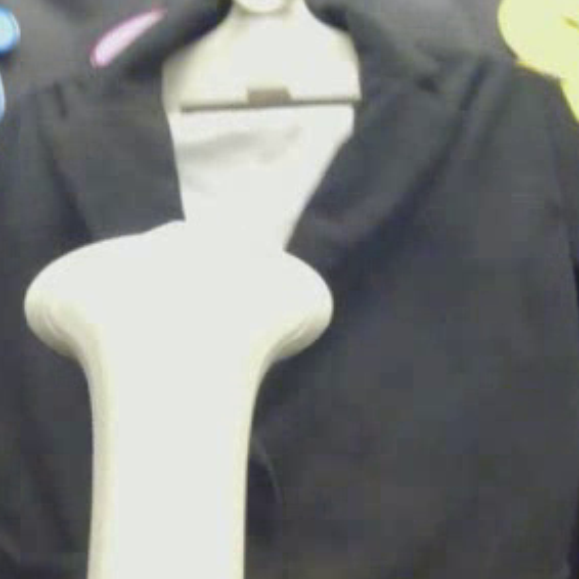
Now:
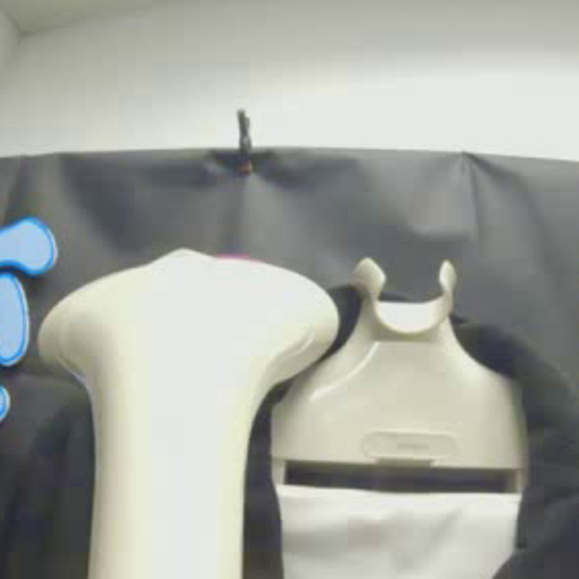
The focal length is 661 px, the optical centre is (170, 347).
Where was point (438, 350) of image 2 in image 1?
[292, 21]
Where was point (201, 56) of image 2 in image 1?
out of view
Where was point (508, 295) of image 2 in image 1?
[423, 24]
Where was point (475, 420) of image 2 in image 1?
[323, 64]
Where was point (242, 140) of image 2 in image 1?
out of view
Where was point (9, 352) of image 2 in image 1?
out of view
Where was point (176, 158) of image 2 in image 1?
out of view
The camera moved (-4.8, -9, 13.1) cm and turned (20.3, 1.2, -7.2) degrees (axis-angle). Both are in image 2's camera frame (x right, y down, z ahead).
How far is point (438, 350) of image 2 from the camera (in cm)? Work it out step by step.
In image 1: (292, 21)
Lens distortion: too large to triangulate
Estimated depth ≈ 33.1 cm
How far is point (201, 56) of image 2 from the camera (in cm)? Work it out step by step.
In image 1: out of view, so can't triangulate
Estimated depth ≈ 167.6 cm
